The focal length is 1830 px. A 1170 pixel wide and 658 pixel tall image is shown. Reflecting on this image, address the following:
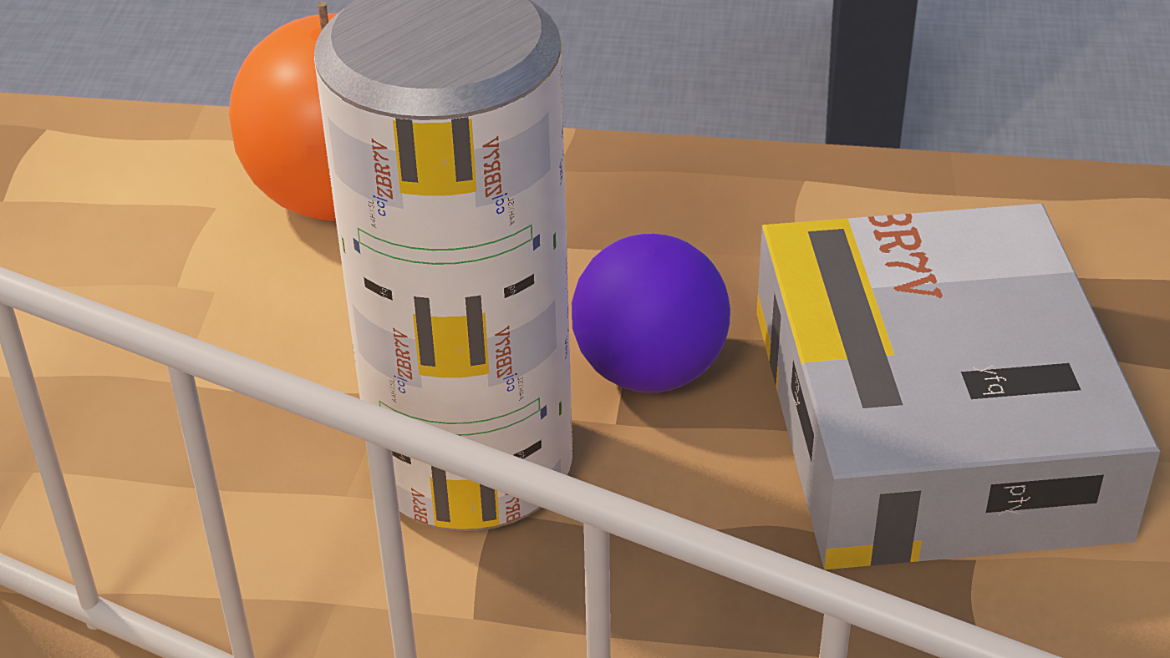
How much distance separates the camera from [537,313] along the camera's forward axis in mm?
421

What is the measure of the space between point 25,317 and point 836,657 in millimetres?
302

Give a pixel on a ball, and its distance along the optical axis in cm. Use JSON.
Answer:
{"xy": [650, 313], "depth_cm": 47.0}

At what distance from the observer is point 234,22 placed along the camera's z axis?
2188 millimetres

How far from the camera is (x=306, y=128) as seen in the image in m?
0.519

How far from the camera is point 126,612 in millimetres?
434

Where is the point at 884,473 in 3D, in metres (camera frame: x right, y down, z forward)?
(0.070, 0.034, 0.430)

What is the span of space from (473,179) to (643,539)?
103mm

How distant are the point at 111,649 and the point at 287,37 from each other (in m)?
0.189

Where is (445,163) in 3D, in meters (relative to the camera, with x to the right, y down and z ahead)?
(-0.029, -0.035, 0.381)

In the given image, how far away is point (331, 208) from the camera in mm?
535

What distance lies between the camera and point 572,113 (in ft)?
6.677

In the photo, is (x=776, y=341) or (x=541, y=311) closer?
(x=541, y=311)

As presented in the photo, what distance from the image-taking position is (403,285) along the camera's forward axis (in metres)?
0.406

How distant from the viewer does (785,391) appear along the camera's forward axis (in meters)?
0.485

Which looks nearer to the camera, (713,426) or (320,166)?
(713,426)

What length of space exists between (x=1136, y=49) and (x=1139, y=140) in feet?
0.598

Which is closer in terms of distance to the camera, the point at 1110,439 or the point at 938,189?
the point at 1110,439
